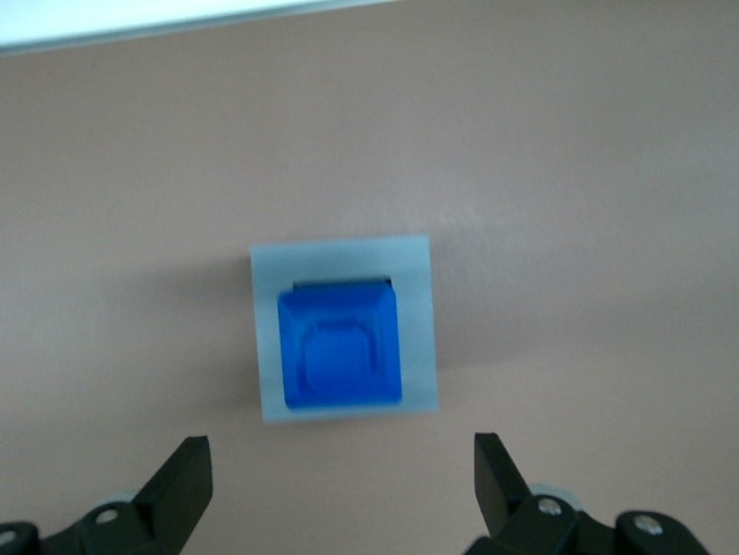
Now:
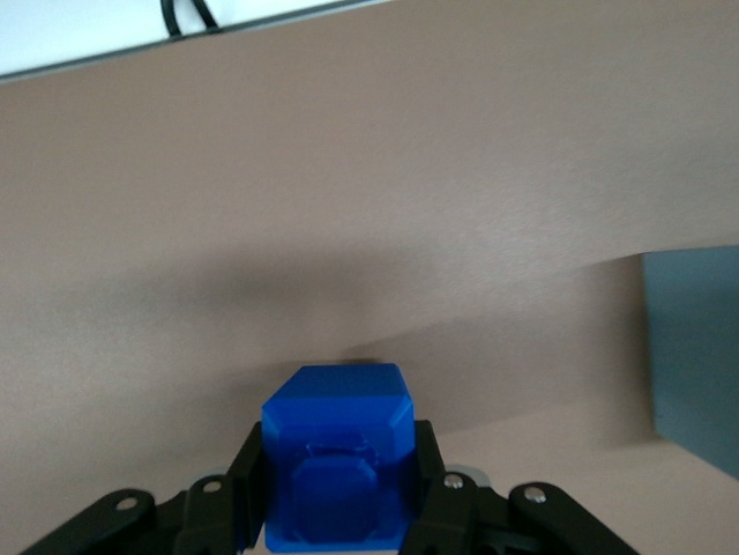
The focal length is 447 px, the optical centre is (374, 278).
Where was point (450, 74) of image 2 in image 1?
[149, 95]
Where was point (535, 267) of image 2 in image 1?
[204, 241]
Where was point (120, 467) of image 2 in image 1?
out of view
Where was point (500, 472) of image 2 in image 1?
[174, 390]
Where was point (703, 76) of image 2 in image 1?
[334, 107]
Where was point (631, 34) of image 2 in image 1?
[283, 72]
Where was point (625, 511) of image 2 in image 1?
[264, 423]
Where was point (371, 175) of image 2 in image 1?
[86, 166]
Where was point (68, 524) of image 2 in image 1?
on the gripper
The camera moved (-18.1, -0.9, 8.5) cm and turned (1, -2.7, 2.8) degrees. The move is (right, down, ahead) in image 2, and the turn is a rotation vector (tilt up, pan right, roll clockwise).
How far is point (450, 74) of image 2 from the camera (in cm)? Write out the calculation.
Match in image 1: (149, 95)
Lens distortion: small
With the camera's turn undone = (149, 95) rotated by (-1, 2.7, -2.8) degrees = (168, 118)
Disparity in x = 168 − 450 = -282 px
Pixels from centre = 168 − 374 = -206 px
Depth = (focal length × move right − pixels from centre × move ahead) / disparity = (447 × (-18.1) − (-206) × 8.5) / (-282) = (-8090.7 − (-1751)) / (-282) = -6339.7 / (-282) = 22.5 cm
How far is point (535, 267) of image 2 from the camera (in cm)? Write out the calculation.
Match in image 1: (204, 241)
Lens distortion: small
With the camera's turn undone = (204, 241) rotated by (-1, 2.7, -2.8) degrees = (226, 257)
Disparity in x = 226 − 535 = -309 px
Pixels from centre = 226 − 374 = -148 px
Depth = (focal length × move right − pixels from centre × move ahead) / disparity = (447 × (-18.1) − (-148) × 8.5) / (-309) = (-8090.7 − (-1258)) / (-309) = -6832.7 / (-309) = 22.1 cm
